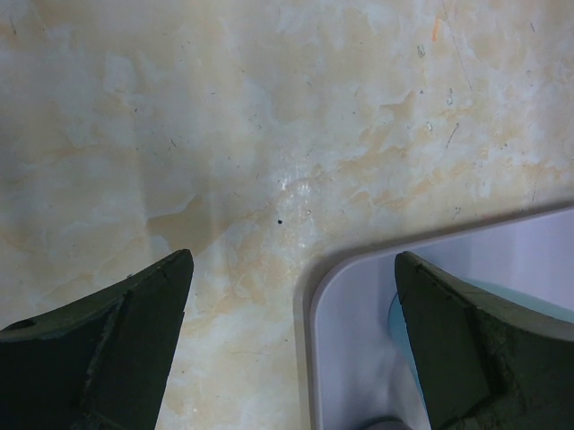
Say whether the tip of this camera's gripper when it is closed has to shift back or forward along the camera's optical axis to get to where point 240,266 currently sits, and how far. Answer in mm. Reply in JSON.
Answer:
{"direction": "forward", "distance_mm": 48}

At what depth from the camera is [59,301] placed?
6.48 inches

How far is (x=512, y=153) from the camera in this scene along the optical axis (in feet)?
0.879

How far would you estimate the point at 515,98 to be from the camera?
10.15 inches

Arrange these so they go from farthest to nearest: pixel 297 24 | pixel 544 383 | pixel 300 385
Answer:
1. pixel 300 385
2. pixel 297 24
3. pixel 544 383

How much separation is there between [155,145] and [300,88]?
82mm

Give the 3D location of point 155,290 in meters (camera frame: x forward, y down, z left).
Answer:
(0.113, 0.024, 0.044)

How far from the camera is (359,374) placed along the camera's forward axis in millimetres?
244

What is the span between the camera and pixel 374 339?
244mm

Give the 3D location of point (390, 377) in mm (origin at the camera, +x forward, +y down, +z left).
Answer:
(256, 119, -73)

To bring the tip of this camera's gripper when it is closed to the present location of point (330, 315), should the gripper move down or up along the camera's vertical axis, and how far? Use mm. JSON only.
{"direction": "down", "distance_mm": 45}

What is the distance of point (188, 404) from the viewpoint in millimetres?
201

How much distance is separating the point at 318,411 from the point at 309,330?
0.190ft

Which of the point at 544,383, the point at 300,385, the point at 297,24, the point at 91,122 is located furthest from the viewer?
the point at 300,385

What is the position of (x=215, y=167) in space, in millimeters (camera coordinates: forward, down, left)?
(182, -25, 39)

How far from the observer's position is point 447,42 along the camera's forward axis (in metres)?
0.225

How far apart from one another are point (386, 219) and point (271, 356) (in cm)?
11.4

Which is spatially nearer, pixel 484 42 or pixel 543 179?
pixel 484 42

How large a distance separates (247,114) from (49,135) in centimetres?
9.0

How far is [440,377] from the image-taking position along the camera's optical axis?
10.3 cm

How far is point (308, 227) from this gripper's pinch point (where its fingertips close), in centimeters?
6.3

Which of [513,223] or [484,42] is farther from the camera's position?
[513,223]

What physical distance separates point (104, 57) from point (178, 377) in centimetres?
16.8

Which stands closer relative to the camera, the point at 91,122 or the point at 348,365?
the point at 91,122

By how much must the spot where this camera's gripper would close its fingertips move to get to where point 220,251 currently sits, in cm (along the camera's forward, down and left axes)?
(4.2, 0.0, 4.0)

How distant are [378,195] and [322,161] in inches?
1.85

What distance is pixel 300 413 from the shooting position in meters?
0.234
